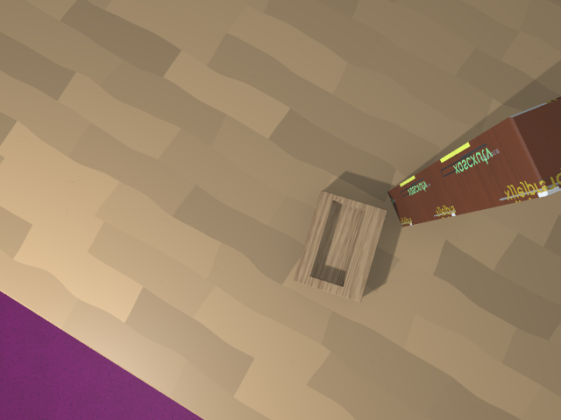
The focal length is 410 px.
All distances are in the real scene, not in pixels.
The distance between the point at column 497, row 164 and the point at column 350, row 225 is 18.0 centimetres.
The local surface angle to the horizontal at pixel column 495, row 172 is 90°.
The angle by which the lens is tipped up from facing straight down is 6°.
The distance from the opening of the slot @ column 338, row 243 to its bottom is 1.0 centimetres.
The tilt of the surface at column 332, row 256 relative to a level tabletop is 0°.
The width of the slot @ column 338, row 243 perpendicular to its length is 2.9 centimetres.
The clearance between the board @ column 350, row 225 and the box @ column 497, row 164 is 1.0 centimetres.
